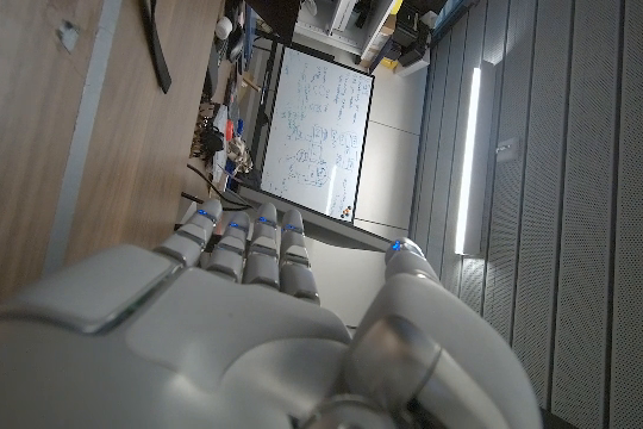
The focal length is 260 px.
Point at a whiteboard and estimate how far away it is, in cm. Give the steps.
Pixel: (317, 131)
Edges: (271, 126), (364, 142)
Apparent size = √((364 - 271)² + (142 - 126)²) = 94 px
Physical size ≈ 75.0 cm
Distance from the camera = focal length × physical size / apparent size = 260 × 75.0 / 94 = 207.4 cm
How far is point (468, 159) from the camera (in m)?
1.724
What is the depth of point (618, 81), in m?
1.150
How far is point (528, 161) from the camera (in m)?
1.485
